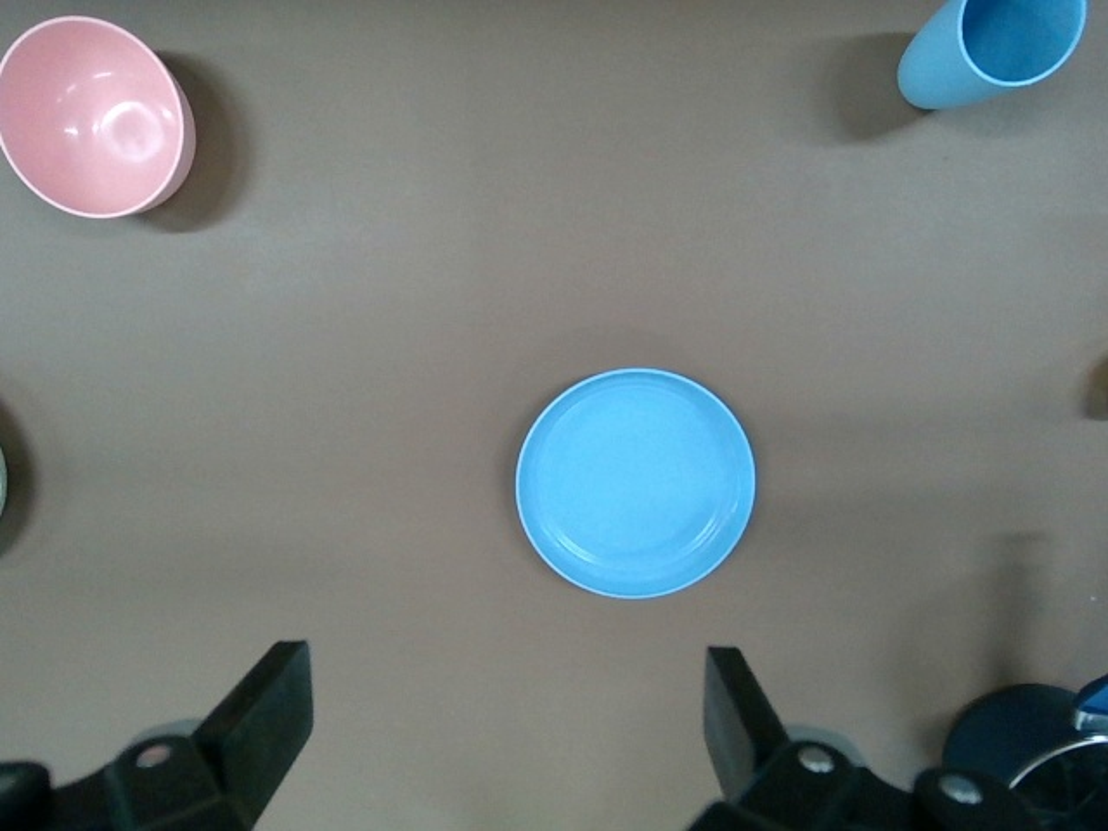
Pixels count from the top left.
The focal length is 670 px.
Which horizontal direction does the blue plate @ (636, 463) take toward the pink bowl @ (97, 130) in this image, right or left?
Left.
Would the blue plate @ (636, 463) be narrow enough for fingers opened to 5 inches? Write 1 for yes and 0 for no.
0
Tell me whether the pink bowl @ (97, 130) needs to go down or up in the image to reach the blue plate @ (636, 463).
Down.
